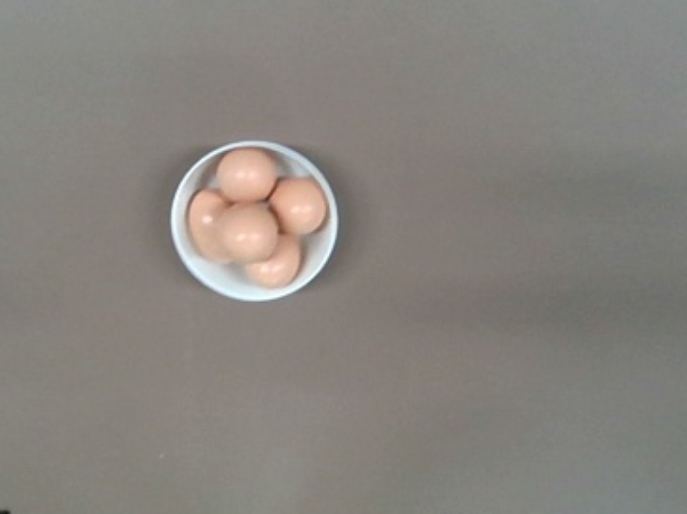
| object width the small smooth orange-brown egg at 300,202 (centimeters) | 3.9 |
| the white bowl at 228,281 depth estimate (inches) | 21.8 |
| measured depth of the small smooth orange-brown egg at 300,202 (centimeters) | 51.7 |
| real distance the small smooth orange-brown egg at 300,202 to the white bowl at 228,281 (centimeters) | 8.6 |
